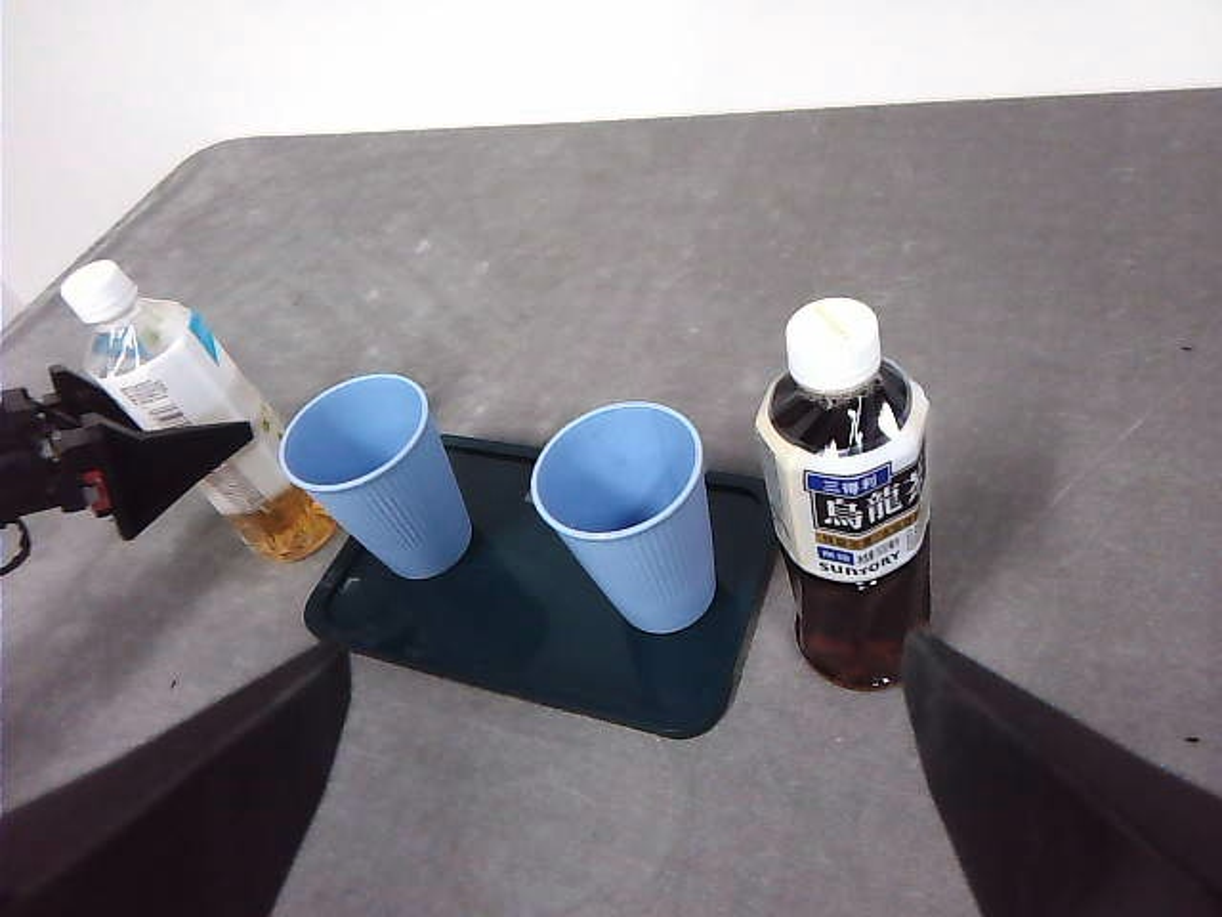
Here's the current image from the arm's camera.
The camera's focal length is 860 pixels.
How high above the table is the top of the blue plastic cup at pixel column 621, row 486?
Its top is 4.2 inches up.

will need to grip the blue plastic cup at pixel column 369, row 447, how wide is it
About 2.9 inches across.

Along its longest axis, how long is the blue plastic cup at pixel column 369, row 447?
That's around 4.8 inches.

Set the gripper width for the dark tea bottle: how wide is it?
It's about 2.2 inches across.

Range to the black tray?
Its depth is about 19.1 inches.

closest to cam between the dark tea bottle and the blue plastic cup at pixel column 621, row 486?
The dark tea bottle is in front.

